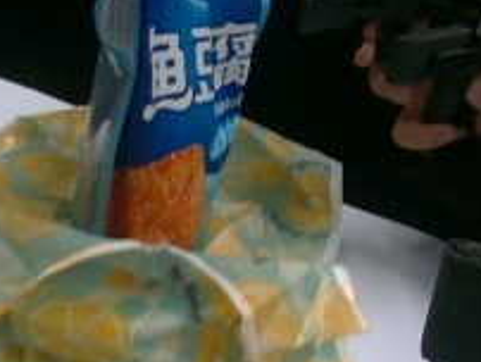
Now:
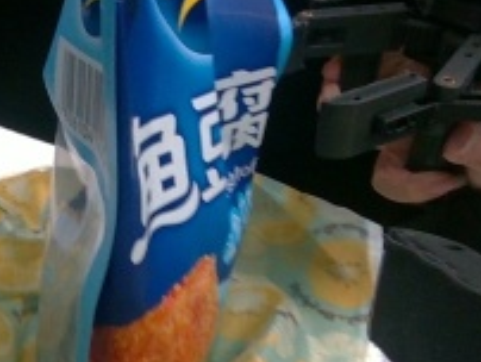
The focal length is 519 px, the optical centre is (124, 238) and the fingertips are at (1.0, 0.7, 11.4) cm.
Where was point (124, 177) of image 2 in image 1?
[142, 60]
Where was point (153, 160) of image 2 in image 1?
[162, 61]
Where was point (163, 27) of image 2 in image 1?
out of view
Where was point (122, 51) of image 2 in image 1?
out of view
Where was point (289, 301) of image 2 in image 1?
[266, 216]
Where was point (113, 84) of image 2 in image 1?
[139, 4]
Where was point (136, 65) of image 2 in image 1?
out of view
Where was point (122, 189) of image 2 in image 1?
[141, 71]
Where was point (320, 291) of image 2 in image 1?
[292, 217]
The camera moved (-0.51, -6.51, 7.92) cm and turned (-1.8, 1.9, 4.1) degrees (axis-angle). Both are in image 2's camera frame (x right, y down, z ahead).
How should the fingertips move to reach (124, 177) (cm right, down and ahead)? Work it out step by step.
In image 1: (142, 60)
Lens distortion: small
Without the rotation = (142, 60) rotated by (1.8, -1.9, -4.1) degrees = (111, 41)
Disparity in y = 41 - 177 = -136 px
Pixels from centre = 41 - 238 = -197 px
Depth = (focal length * move down - pixels from centre * move ahead) / disparity = (519 * (-6.51) - (-197) * 7.92) / (-136) = (-3378.69 - (-1560.24)) / (-136) = -1818.45 / (-136) = 13.4 cm
Right of the camera = (x - centre x) * depth / focal length = (124 - 124) * 13.4 / 519 = 0.0 cm
Down from the camera = (y - centre y) * depth / focal length = (177 - 238) * 13.4 / 519 = -1.6 cm
From the fingertips = (right, down, depth) - fingertips = (0.0, -1.6, 13.4) - (1.0, 0.7, 11.4) = (-1.0, -2.3, 2.0) cm
Between the fingers? no
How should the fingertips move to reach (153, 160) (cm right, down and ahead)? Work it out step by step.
In image 1: (162, 61)
Lens distortion: small
Without the rotation = (162, 61) rotated by (1.8, -1.9, -4.1) degrees = (132, 41)
Disparity in y = 41 - 160 = -119 px
Pixels from centre = 41 - 238 = -197 px
Depth = (focal length * move down - pixels from centre * move ahead) / disparity = (519 * (-6.51) - (-197) * 7.92) / (-119) = (-3378.69 - (-1560.24)) / (-119) = -1818.45 / (-119) = 15.3 cm
Right of the camera = (x - centre x) * depth / focal length = (153 - 124) * 15.3 / 519 = 0.9 cm
Down from the camera = (y - centre y) * depth / focal length = (160 - 238) * 15.3 / 519 = -2.3 cm
From the fingertips = (right, down, depth) - fingertips = (0.9, -2.3, 15.3) - (1.0, 0.7, 11.4) = (-0.1, -3.0, 3.9) cm
Between the fingers? no
